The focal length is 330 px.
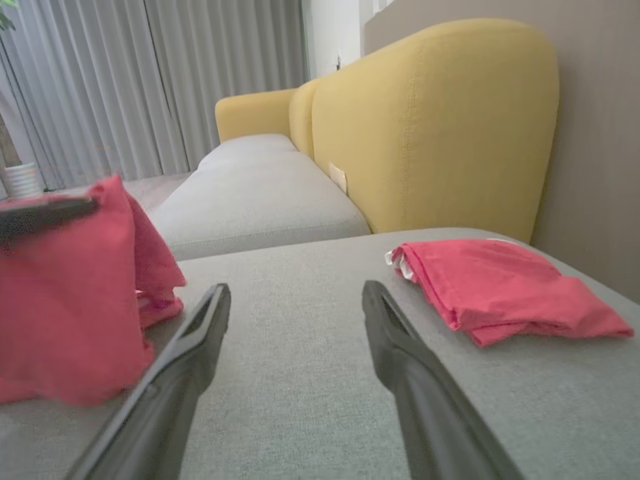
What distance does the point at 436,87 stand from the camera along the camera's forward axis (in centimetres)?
58.1

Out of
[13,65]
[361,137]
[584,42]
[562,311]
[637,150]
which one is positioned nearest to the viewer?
[562,311]

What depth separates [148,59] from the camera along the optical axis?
3.298m

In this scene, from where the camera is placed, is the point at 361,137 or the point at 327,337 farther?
the point at 361,137

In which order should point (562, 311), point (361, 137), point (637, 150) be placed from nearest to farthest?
1. point (562, 311)
2. point (637, 150)
3. point (361, 137)

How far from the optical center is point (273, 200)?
802mm

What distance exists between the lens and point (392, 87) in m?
0.629

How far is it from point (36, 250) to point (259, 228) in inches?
19.64

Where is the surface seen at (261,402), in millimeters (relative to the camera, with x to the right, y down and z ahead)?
(-42, 117, 224)

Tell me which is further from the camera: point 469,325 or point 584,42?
point 584,42

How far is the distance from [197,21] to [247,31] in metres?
0.489

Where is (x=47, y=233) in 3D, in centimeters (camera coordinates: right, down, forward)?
(-17.9, -0.5, 19.9)

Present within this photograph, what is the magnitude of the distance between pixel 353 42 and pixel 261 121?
114.1cm

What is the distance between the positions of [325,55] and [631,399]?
2888 mm

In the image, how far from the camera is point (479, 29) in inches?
22.96

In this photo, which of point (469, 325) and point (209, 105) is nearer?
point (469, 325)

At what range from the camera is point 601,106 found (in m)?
0.577

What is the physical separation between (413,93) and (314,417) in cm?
55.3

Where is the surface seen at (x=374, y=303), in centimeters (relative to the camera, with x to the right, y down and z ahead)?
(1.6, 1.9, 9.6)

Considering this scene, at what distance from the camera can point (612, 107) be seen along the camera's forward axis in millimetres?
560

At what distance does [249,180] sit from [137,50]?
128.89 inches

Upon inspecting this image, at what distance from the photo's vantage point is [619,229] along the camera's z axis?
0.562 metres

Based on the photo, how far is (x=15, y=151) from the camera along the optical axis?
109.45 inches
